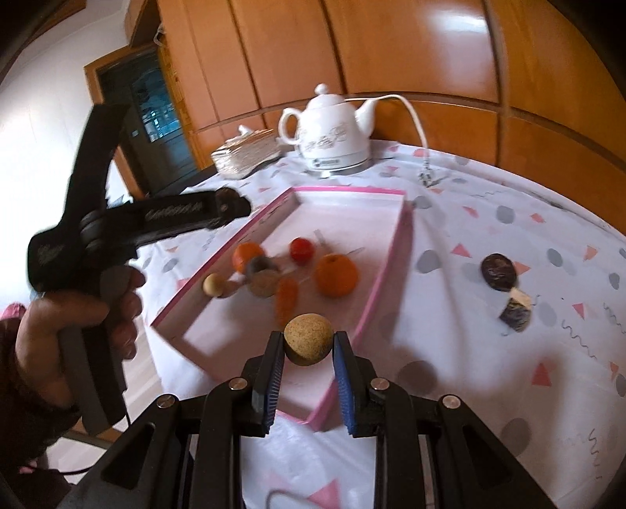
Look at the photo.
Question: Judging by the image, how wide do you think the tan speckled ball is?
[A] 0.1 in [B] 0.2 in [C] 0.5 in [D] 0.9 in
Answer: D

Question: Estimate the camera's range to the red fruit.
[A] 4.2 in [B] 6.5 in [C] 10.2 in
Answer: C

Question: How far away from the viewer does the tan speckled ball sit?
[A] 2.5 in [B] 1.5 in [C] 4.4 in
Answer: C

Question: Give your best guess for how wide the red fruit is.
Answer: 1.2 in

